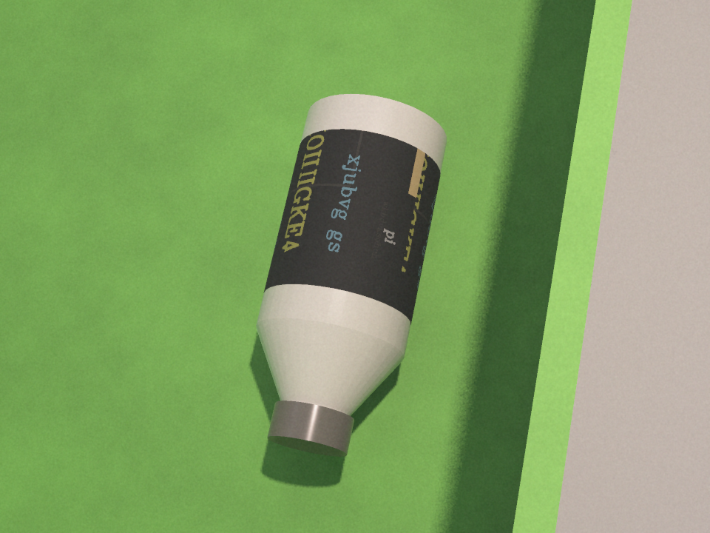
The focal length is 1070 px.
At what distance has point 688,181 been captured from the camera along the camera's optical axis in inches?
17.23

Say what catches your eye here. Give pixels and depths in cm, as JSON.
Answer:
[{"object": "bottle", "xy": [347, 263], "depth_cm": 38.2}]

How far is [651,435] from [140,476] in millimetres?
200

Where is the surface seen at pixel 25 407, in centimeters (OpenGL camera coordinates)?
(-13.6, -5.8, -44.2)

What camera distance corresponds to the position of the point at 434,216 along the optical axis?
1.460 feet

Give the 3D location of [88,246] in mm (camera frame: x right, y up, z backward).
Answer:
(-116, 9, -463)

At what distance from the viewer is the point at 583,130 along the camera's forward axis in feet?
0.70

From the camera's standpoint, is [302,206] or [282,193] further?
[282,193]

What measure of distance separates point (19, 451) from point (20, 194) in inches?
4.55

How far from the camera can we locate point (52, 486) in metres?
0.43

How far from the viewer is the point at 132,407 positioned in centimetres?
43.5

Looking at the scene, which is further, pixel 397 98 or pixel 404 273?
pixel 397 98

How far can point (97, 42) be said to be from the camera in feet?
1.63

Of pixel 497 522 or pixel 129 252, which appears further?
pixel 129 252

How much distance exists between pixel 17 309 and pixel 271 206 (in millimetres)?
117

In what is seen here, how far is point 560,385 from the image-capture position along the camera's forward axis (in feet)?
0.64

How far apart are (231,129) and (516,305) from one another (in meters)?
0.15

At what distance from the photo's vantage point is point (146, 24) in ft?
1.63
